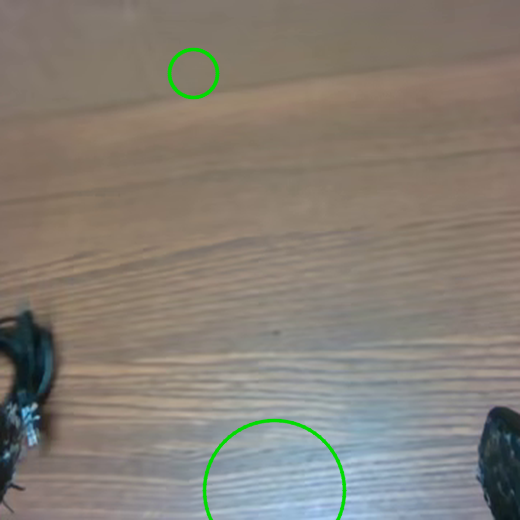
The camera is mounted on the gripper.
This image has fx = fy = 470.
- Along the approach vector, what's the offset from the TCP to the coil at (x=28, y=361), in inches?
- about 9.1 in
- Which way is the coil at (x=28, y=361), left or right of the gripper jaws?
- left
